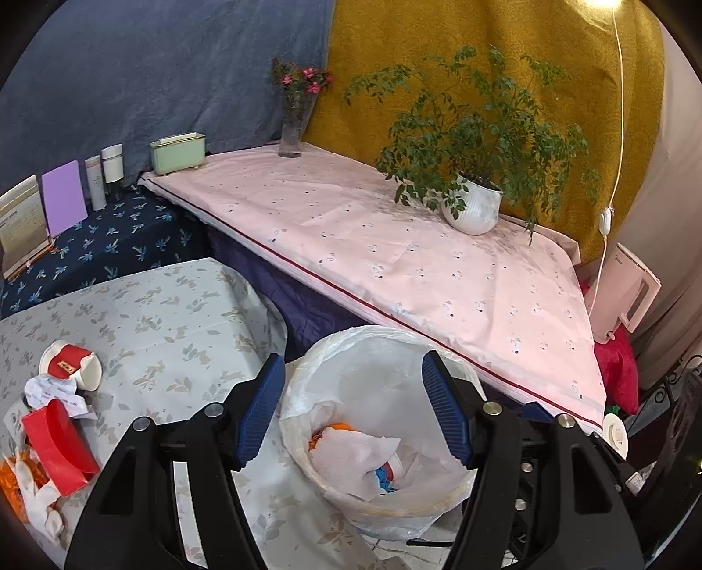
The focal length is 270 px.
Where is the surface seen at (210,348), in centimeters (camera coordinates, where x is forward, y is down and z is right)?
(30.2, 8.2, -17.9)

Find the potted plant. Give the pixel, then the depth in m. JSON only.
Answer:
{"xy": [472, 211], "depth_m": 0.593}

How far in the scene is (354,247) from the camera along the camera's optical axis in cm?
48.4

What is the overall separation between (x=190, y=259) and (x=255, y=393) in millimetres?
821

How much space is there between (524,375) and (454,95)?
0.81 m

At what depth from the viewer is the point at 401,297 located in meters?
0.39

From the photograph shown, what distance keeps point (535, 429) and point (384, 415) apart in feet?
1.37

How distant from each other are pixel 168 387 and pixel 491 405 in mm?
320

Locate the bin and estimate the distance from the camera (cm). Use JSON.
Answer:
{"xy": [307, 456], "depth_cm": 21.5}

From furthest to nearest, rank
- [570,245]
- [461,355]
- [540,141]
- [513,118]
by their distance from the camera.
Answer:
[570,245] → [513,118] → [540,141] → [461,355]

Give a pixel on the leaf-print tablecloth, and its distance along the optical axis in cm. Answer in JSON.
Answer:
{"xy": [176, 316], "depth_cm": 32.8}

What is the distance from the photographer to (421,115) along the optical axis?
2.180 ft

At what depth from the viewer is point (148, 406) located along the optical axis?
0.22 m

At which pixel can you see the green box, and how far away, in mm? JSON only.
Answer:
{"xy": [178, 151], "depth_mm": 657}

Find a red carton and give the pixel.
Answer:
(57, 447)

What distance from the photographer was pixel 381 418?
44.2 cm

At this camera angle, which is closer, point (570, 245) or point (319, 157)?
point (570, 245)

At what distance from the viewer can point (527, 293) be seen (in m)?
0.48

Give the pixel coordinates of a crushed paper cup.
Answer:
(70, 368)

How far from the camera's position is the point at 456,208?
1.992ft

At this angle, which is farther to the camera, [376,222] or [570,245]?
[570,245]

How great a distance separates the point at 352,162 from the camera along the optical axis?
1.03 meters

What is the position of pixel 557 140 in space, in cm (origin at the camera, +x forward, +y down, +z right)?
(40.0, -31.7, 45.4)
